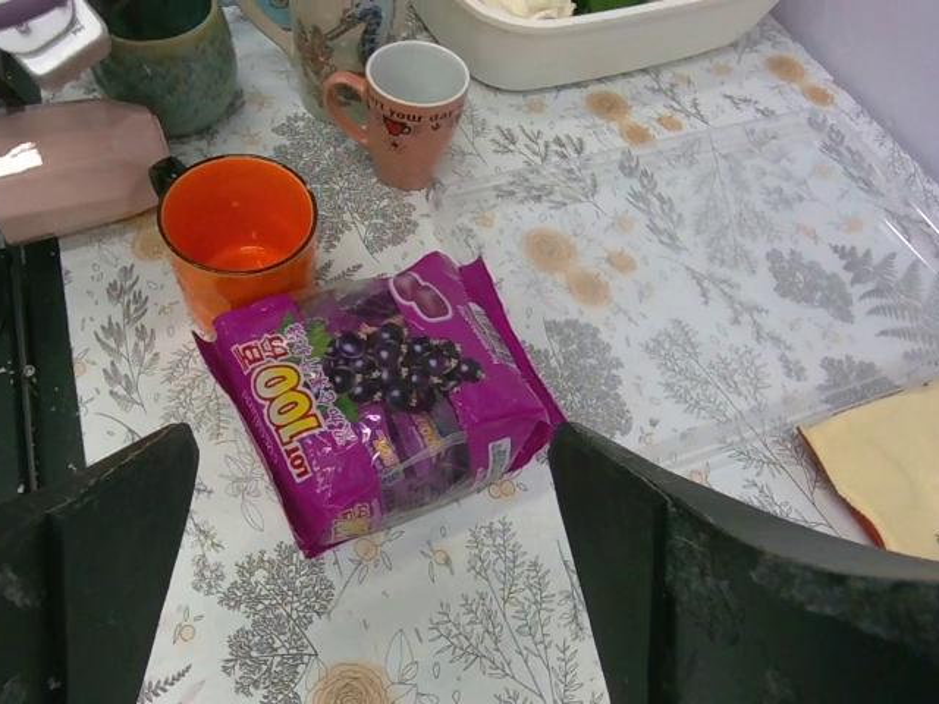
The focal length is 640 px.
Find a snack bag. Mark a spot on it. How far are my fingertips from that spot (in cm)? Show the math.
Where the fingertips would meet: pixel (372, 437), depth: about 14.9 cm
Snack bag: pixel (376, 374), depth: about 32.3 cm
Ahead = object depth - fingertip depth = 32.3 - 14.9 = 17.4 cm
Right of the fingertips: about 0.1 cm
Down from the fingertips: about -1.0 cm
Distance = sqrt(ahead^2 + right^2 + down^2) = sqrt(17.4^2 + 0.1^2 + (-1.0)^2) = 17.4 cm
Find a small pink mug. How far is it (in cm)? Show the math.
Location: (402, 116)
Edge pixels: (371, 55), (445, 150)
Size in the image = sqrt((445 - 371)^2 + (150 - 55)^2) = 120 px
Actual size: about 8.0 cm
Depth = focal length * actual size / size in the image = 640 * 8.0 / 120 = 42.7 cm
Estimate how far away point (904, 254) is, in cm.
49.4
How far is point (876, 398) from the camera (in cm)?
42.2
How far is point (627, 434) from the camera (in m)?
0.400
